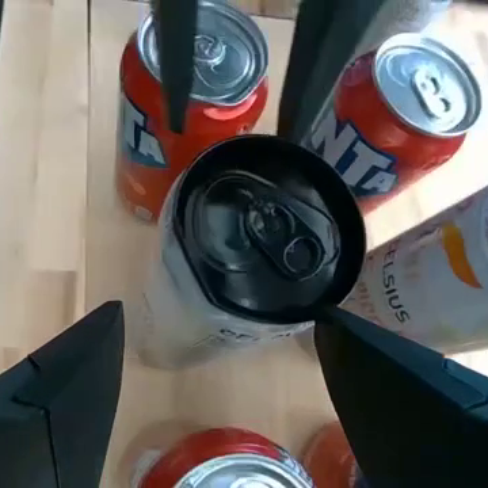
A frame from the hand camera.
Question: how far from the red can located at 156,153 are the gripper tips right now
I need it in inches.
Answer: around 4 in

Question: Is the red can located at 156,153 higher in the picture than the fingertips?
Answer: yes

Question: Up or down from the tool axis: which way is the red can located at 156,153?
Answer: up

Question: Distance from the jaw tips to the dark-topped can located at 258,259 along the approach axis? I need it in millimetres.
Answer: around 10 mm

